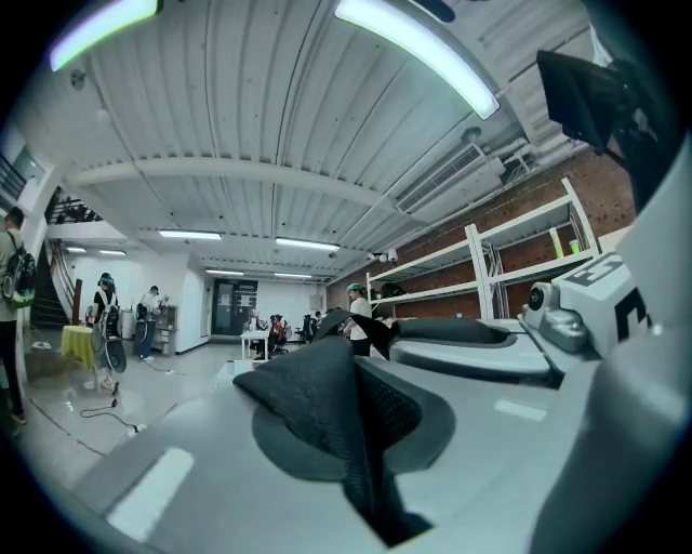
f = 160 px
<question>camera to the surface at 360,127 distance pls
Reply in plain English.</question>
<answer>About 1.29 m from the camera.</answer>
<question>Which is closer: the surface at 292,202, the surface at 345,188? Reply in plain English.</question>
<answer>The surface at 345,188.</answer>
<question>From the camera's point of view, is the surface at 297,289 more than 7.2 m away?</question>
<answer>no</answer>
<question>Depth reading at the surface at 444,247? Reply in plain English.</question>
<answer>It's roughly 2.37 m from the lens.</answer>
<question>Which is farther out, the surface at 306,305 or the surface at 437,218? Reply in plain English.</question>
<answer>Probably the surface at 306,305.</answer>
